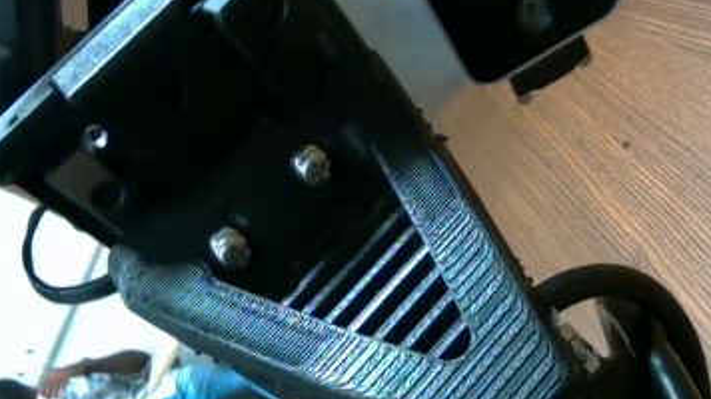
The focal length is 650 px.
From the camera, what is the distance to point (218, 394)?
230.8 centimetres

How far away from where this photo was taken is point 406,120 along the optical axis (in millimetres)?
115

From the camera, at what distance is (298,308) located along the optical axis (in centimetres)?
11.2

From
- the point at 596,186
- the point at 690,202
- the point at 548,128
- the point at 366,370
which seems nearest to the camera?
the point at 366,370

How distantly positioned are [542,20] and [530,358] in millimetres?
92

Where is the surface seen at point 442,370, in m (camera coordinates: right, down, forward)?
(0.012, 0.024, 0.089)

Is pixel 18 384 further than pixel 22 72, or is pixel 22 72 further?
pixel 18 384

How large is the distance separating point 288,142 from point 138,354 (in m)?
2.568

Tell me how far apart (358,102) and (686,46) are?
295mm

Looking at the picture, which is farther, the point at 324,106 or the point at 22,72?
the point at 22,72

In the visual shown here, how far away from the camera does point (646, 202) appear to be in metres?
0.321

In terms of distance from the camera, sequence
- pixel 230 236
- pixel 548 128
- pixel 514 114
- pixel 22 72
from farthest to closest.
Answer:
1. pixel 514 114
2. pixel 548 128
3. pixel 22 72
4. pixel 230 236

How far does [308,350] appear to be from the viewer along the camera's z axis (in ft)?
0.330

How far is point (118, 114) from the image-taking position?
0.405 ft

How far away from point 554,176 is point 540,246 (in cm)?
4.9

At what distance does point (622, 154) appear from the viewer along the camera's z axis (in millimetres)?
355

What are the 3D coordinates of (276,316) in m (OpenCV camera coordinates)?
(-0.012, 0.019, 0.106)

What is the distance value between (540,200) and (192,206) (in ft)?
1.062

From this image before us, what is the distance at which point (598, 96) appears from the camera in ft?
1.309

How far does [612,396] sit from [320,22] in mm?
84

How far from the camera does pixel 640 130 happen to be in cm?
34.9

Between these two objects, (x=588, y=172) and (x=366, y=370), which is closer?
(x=366, y=370)

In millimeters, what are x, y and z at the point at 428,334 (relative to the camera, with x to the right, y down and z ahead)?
(11, 20, 95)
